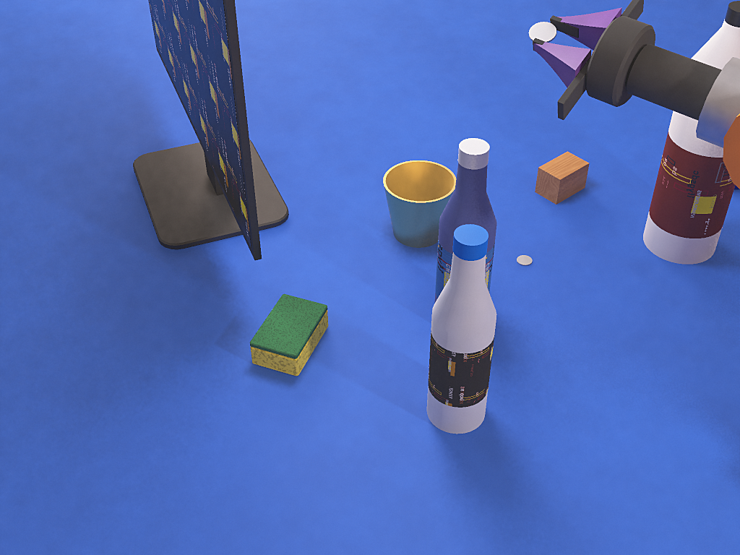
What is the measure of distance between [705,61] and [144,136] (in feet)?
2.550

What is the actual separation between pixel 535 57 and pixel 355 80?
0.305 meters

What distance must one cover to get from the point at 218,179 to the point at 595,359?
1.591ft

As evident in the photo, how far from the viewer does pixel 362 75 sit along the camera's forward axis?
1485 mm

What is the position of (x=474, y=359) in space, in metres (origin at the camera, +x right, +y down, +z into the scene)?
(0.097, 0.076, 0.861)

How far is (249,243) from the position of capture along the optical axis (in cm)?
100.5

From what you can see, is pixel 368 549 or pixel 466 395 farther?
pixel 466 395

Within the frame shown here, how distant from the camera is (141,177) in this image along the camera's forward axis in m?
1.254

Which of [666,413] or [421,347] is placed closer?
[666,413]

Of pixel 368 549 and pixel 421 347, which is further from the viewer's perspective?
pixel 421 347

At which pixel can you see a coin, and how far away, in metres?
(524, 260), 1.131 metres

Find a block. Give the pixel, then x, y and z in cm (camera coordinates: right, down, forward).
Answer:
(561,177), at (24.8, -13.0, 119.7)

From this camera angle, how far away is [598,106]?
4.623 feet

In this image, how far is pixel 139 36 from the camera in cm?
159.1

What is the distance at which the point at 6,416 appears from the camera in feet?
3.113

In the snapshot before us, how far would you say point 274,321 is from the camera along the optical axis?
39.59 inches

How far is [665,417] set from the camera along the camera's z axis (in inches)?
37.19

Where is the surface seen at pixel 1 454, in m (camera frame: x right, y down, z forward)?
(-0.364, 0.174, 0.912)

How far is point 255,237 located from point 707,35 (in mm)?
996
